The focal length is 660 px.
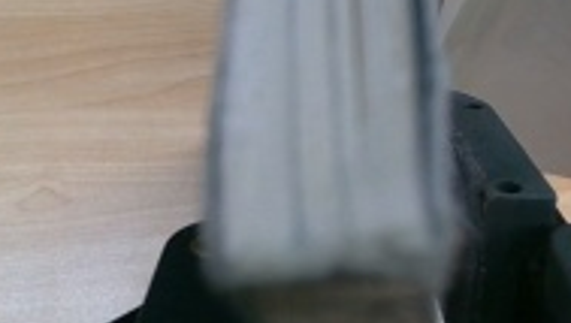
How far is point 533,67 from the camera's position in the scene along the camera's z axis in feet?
0.78

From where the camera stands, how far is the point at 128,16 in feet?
1.12

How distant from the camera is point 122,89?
31.9 centimetres

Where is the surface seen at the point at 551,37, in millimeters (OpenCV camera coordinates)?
(93, -43, 224)

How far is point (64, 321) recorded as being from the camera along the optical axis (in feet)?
0.85

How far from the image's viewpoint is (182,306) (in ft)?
0.23

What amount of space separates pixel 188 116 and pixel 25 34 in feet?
0.30

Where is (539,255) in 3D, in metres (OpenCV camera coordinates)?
(0.031, 0.012, 0.081)

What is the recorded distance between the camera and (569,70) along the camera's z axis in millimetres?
218

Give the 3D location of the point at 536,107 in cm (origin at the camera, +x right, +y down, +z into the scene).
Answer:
(9.3, -2.0, 23.9)

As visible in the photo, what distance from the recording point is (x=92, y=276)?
271 mm

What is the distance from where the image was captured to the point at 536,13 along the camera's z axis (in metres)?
0.23

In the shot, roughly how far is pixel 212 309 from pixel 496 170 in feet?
0.14

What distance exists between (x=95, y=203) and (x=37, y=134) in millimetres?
45

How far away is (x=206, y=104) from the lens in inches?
12.70

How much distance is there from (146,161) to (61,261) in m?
0.06
